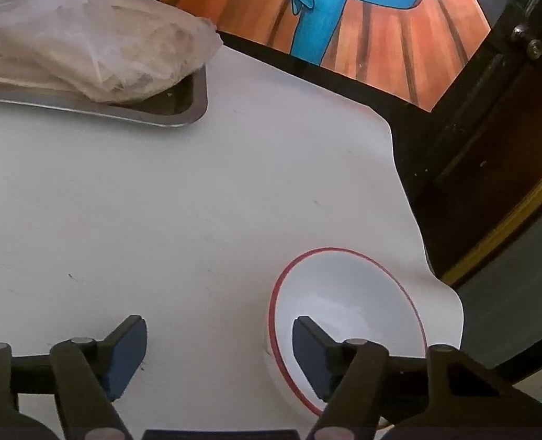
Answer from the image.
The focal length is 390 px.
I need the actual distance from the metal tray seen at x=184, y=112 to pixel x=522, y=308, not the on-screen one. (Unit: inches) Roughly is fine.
29

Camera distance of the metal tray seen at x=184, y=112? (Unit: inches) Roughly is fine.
10

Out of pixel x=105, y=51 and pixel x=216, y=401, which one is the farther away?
pixel x=105, y=51

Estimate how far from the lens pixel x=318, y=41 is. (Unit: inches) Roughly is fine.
26

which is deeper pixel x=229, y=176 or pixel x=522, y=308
pixel x=522, y=308

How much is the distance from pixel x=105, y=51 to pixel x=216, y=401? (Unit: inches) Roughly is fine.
8

